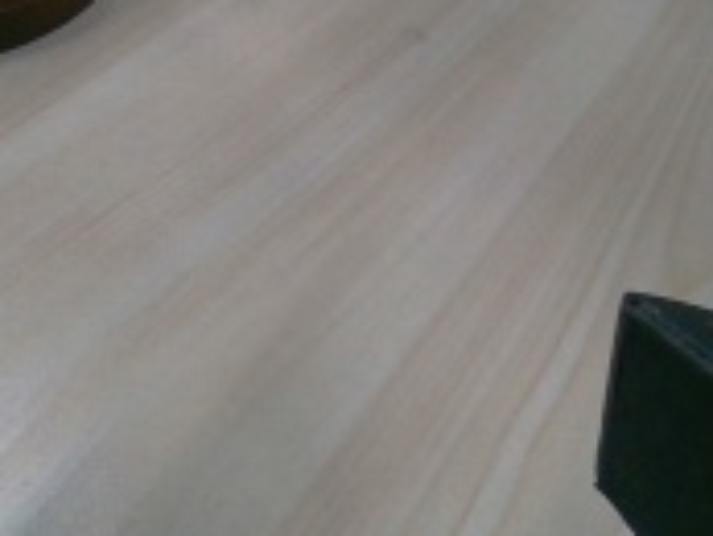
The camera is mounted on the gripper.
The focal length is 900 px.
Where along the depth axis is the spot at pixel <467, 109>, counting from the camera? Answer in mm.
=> 210
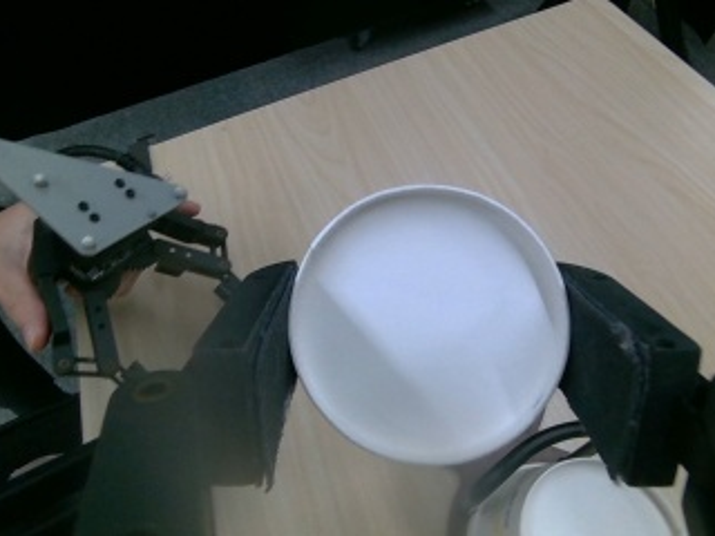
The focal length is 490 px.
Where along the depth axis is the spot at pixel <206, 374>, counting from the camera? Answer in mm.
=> 71
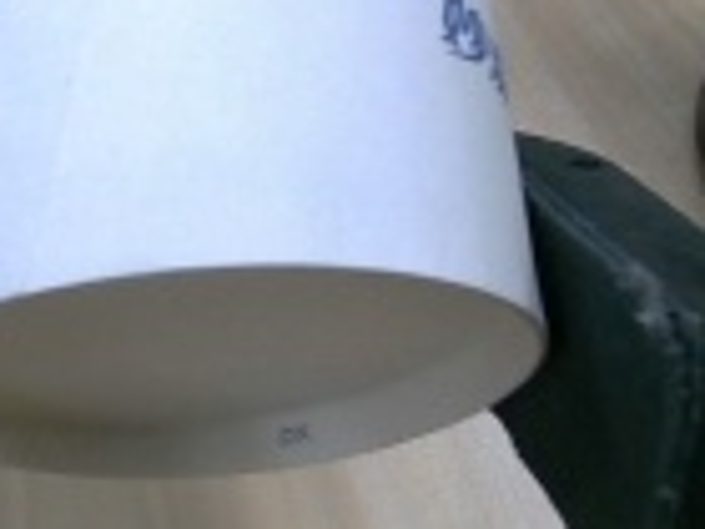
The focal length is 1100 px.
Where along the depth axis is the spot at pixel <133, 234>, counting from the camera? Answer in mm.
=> 59
